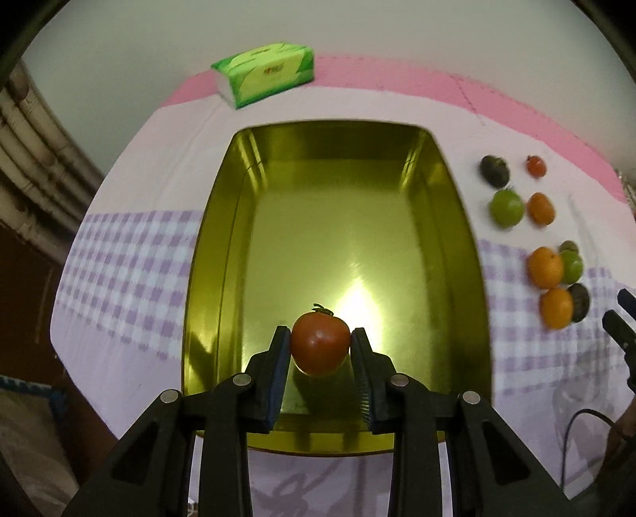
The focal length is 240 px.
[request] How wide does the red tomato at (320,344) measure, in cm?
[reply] 3.0 cm
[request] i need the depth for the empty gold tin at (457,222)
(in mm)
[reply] 153 mm
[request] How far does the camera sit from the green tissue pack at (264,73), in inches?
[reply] 9.8 in
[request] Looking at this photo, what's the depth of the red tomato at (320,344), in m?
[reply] 0.108 m
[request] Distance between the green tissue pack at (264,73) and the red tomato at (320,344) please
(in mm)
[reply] 340 mm
